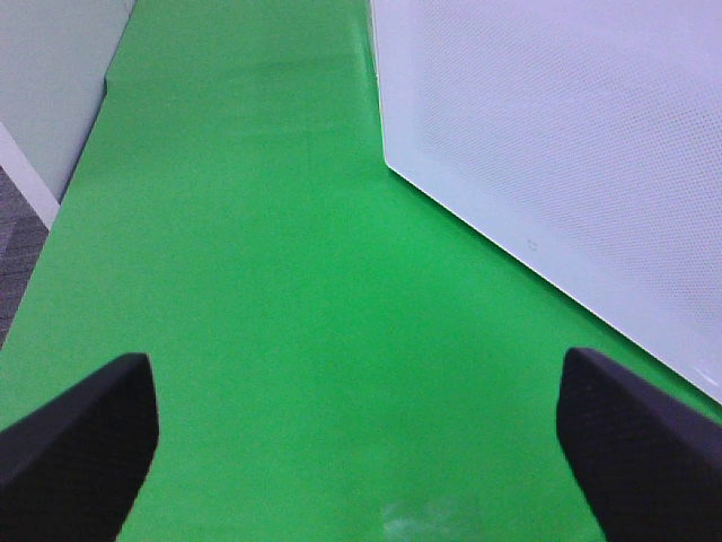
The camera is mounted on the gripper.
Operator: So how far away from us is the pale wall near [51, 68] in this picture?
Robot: about 608 millimetres
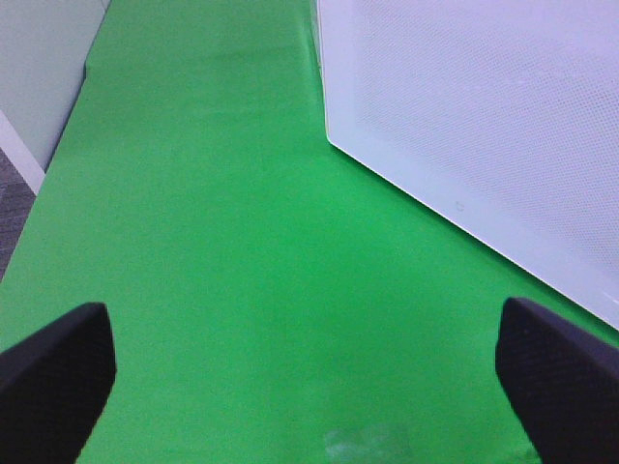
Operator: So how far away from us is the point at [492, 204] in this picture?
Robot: about 404 millimetres
